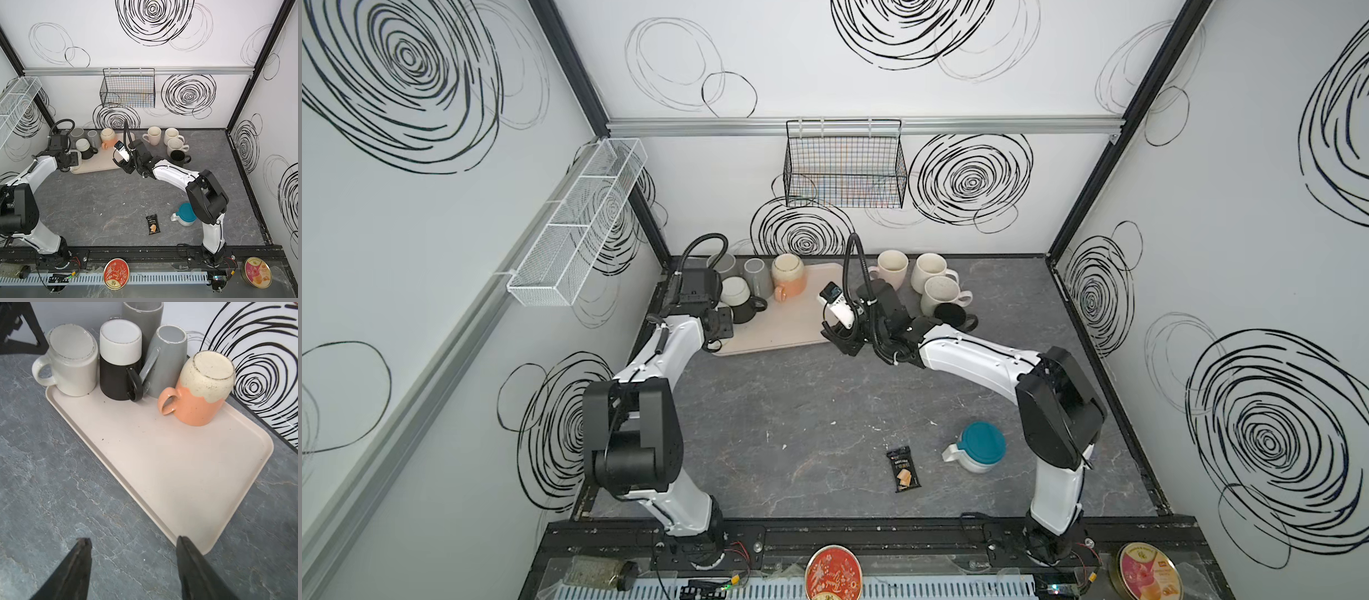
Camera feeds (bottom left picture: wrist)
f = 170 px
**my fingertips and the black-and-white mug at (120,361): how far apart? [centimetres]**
26.4 cm

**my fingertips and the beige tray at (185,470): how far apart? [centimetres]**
20.8 cm

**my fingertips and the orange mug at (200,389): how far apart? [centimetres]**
24.1 cm

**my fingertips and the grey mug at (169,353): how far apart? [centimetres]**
28.1 cm

